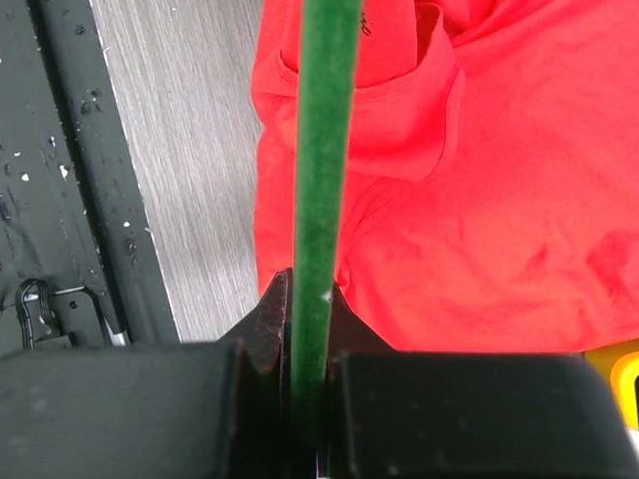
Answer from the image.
At what distance from the camera does point (513, 43) appear?
A: 739mm
B: 336mm
Answer: B
At what distance from the camera does the green bar at (322, 114) appear?
A: 30mm
B: 93mm
C: 53mm
D: 17mm
Answer: C
At what distance from the camera does point (530, 128) appear?
A: 56mm
B: 191mm
C: 353mm
D: 103mm
Answer: C
At what distance from the camera does point (141, 233) appear?
A: 207mm
B: 341mm
Answer: B
At what distance from the camera does point (322, 343) appear?
A: 46mm
B: 72mm
Answer: B
At what distance from the camera does point (242, 241) appear?
A: 346mm
B: 116mm
C: 200mm
D: 67mm
Answer: A
